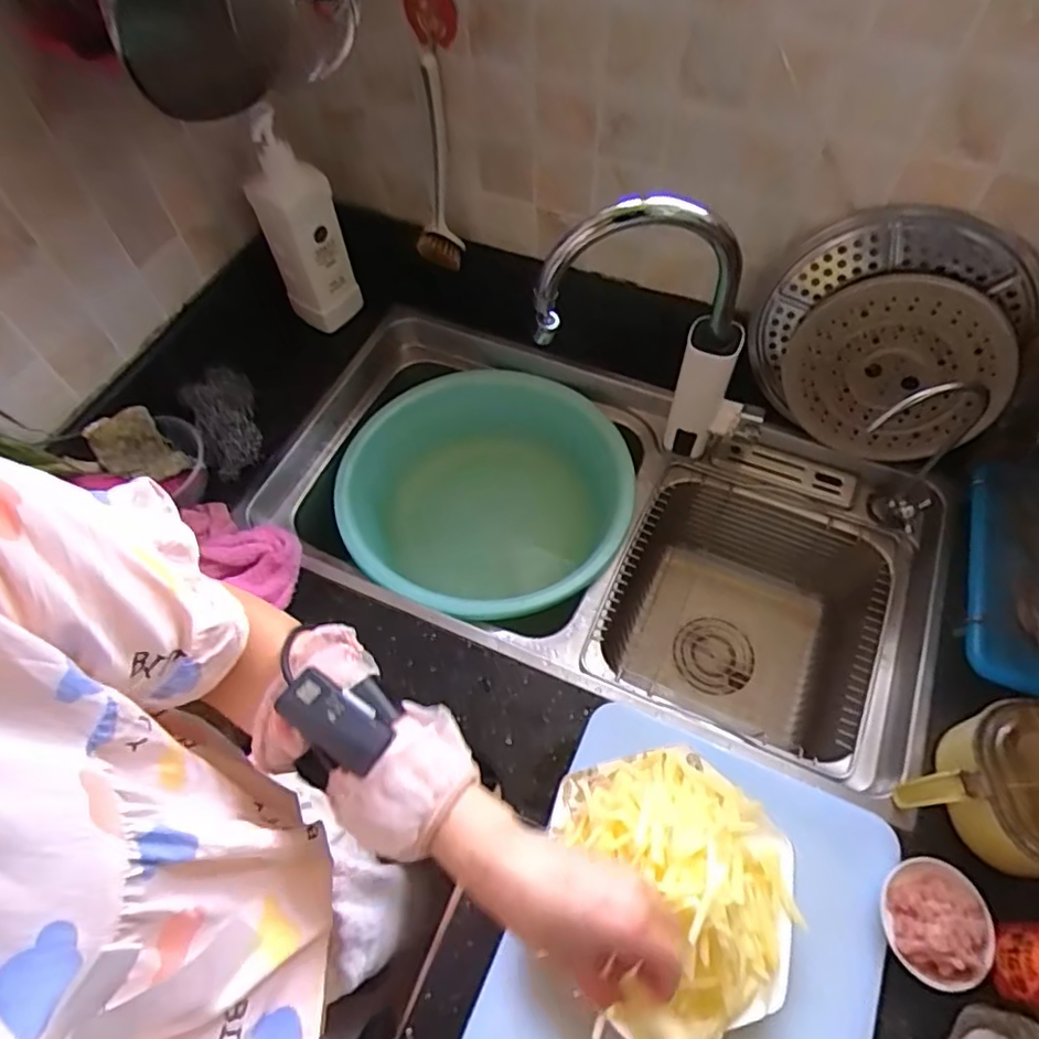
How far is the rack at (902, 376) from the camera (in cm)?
74.1
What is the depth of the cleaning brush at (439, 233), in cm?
76.9
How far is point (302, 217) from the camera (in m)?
0.80
